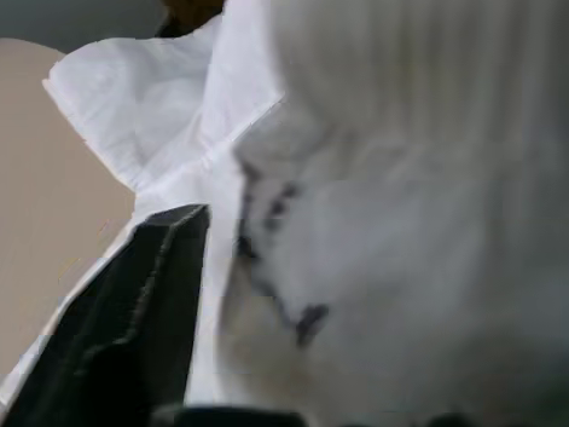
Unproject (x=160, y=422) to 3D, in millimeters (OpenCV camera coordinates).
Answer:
(-14, 24, 55)

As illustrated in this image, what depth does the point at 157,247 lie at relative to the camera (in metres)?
0.076

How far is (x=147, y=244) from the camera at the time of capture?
77mm

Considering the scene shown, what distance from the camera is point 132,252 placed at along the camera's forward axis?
7.7 centimetres

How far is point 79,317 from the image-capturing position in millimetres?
67

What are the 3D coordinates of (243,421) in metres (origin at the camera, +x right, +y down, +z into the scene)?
(-0.005, 0.024, 0.057)

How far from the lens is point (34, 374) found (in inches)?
2.51

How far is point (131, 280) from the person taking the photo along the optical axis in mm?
71

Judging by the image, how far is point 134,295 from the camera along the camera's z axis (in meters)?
0.068

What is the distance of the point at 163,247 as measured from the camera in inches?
3.01

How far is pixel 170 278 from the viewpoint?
0.243 feet
